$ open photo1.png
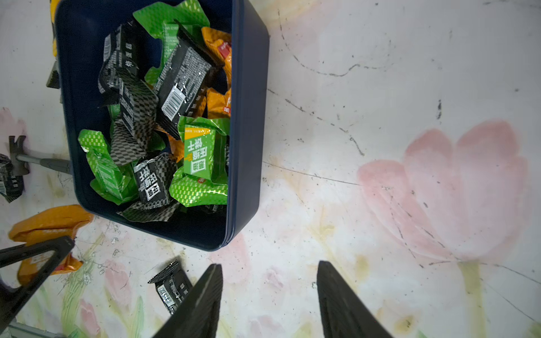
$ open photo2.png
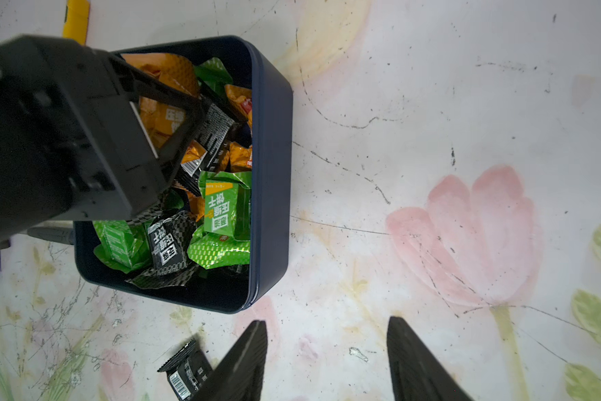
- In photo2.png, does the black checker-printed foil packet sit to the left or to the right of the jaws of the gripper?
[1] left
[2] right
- 1
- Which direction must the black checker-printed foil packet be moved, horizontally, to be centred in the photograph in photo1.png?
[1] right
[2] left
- 1
